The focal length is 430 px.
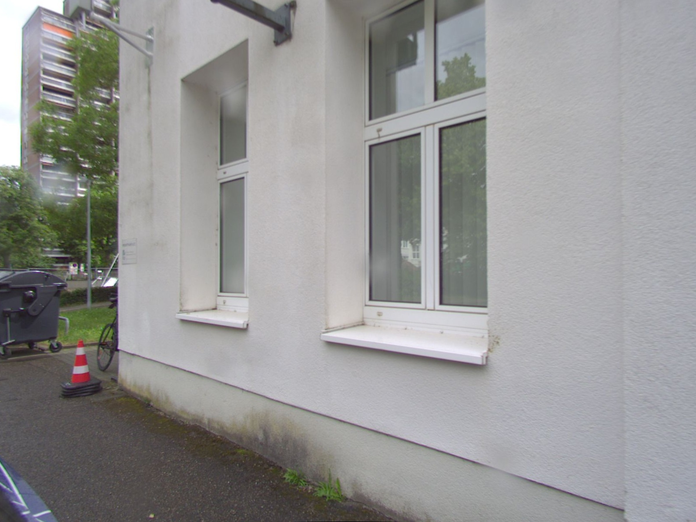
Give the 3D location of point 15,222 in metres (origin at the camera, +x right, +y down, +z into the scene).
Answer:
(-37.03, -4.19, 48.72)

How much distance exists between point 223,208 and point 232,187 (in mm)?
285

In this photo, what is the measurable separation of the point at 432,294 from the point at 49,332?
7.59m

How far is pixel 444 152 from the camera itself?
2698 mm

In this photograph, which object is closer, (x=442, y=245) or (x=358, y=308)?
(x=358, y=308)

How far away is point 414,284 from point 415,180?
2.68ft

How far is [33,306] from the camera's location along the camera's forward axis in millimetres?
7350

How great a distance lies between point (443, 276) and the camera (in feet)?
9.00

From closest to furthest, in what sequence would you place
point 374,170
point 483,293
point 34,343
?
point 483,293 → point 374,170 → point 34,343

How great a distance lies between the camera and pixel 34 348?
7.44m

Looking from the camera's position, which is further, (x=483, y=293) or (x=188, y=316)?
(x=188, y=316)

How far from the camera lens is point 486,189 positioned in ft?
9.91

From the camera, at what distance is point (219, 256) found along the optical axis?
14.7 feet

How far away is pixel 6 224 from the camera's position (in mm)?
47402

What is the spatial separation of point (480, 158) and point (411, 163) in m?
0.62

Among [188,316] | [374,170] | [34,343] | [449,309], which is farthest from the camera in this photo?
[34,343]

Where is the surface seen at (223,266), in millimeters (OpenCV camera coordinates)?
(-1270, 58, 4448)

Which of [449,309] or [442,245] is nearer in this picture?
[449,309]

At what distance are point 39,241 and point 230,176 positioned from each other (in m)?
51.6

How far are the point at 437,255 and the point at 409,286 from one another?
29.1 inches

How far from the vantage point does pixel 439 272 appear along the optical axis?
2752 millimetres

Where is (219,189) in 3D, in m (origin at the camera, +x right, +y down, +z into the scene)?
(-1.31, -0.71, 4.45)

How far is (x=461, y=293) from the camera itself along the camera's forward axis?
3.21 metres
